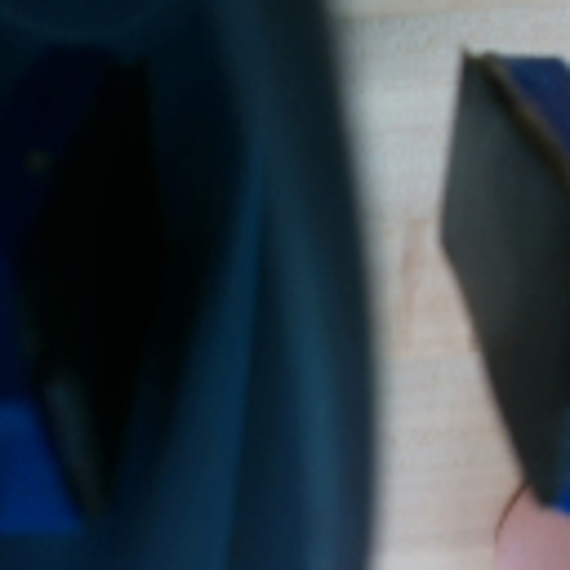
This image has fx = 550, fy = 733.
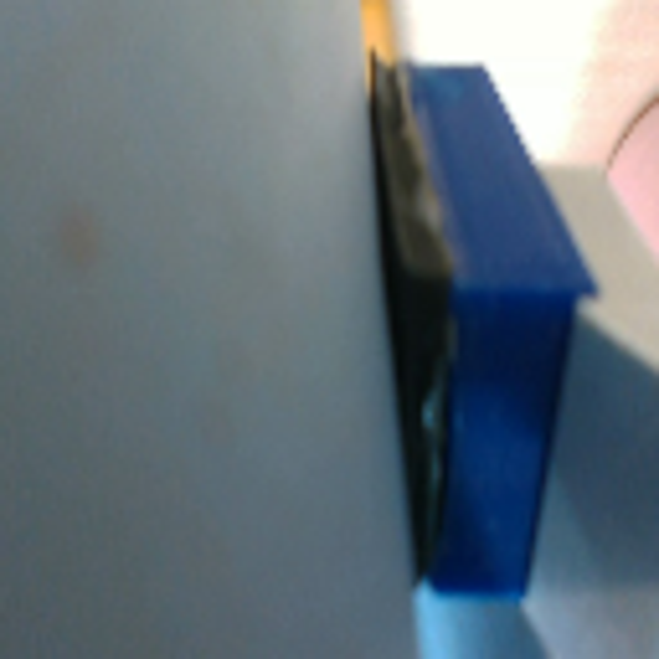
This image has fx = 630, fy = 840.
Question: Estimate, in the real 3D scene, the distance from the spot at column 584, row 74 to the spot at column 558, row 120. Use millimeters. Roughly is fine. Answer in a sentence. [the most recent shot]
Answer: The vector from the spot at column 584, row 74 to the spot at column 558, row 120 has a length of 15 millimeters.

